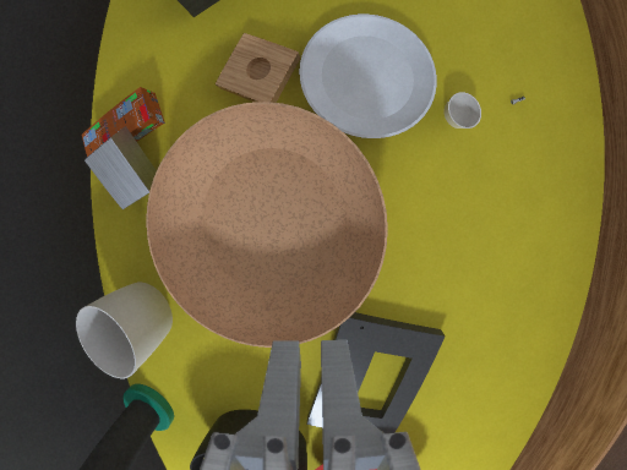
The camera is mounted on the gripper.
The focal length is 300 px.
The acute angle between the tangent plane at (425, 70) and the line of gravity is 55 degrees.
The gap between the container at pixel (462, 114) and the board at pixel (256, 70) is 156 mm.
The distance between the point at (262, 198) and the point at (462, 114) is 228 mm.
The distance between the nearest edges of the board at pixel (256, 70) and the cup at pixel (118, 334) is 246 mm.
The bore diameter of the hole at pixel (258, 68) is 25 mm.
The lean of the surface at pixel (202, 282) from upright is 37 degrees.
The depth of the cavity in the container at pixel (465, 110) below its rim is 17 mm.
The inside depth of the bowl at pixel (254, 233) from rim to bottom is 58 mm.
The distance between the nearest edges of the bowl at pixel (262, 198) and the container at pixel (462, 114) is 108 mm.
